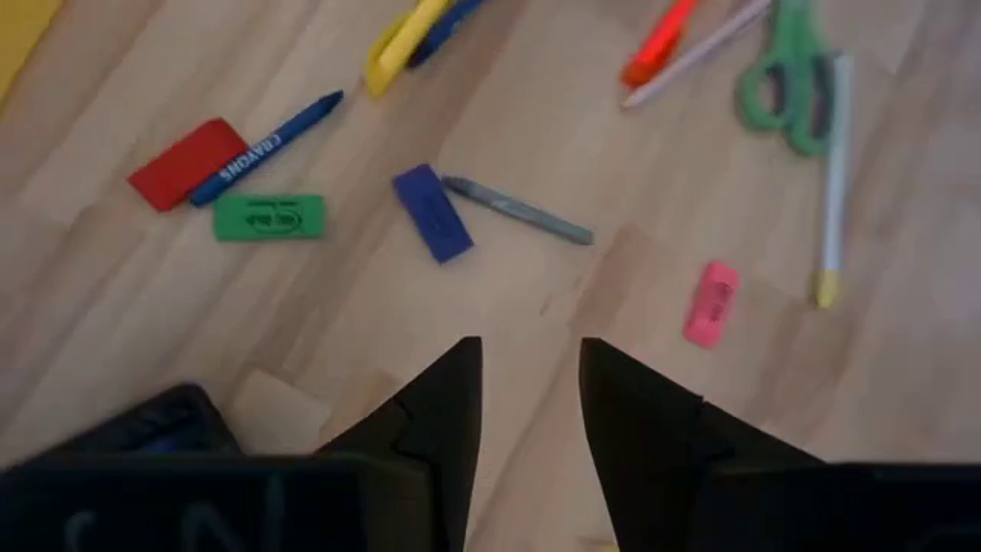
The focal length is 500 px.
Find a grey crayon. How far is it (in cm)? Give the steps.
Location: (518, 213)
Opposite edges: (441, 177), (594, 242)
Span in pixels = sqrt((594 - 441)^2 + (242 - 177)^2) = 166 px
Actual span: about 9.1 cm
Distance from the camera = focal length * actual span / span in pixels = 500 * 9.1 / 166 = 27.4 cm
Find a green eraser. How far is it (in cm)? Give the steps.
Location: (270, 218)
Opposite edges: (212, 218), (325, 218)
Span in pixels = 325 - 212 = 113 px
Actual span: about 5.0 cm
Distance from the camera = focal length * actual span / span in pixels = 500 * 5.0 / 113 = 22.1 cm
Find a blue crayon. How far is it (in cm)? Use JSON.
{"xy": [267, 147], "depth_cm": 23.2}
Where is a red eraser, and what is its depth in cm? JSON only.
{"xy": [186, 163], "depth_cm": 22.3}
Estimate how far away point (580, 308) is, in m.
0.277
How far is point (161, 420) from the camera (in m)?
0.190
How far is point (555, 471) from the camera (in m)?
0.268
